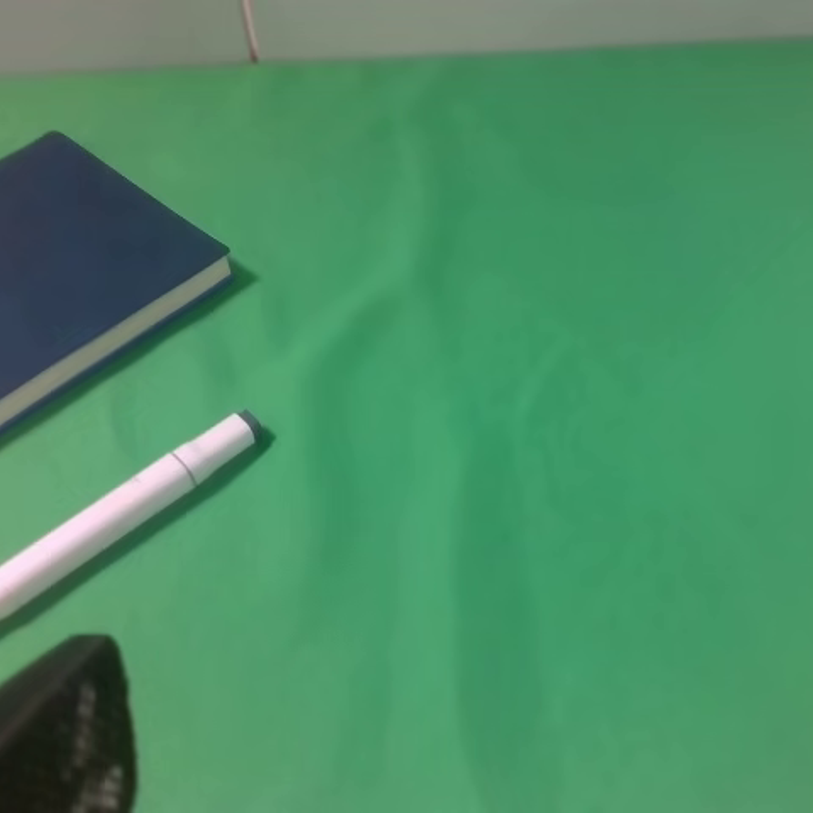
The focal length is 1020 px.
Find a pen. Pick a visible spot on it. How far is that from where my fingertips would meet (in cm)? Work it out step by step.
Where the fingertips would meet: pixel (520, 675), depth: about 12.0 cm
Pen: pixel (95, 519), depth: about 40.8 cm
Forward = object depth - fingertip depth = 40.8 - 12.0 = 28.8 cm
Right of the fingertips: about -15.7 cm
Down from the fingertips: about 1.1 cm
Straight-line distance = sqrt(forward^2 + right^2 + down^2) = sqrt(28.8^2 + (-15.7)^2 + 1.1^2) = 32.8 cm
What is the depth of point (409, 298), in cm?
50.8
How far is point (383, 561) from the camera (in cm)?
40.6
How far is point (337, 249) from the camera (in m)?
0.536
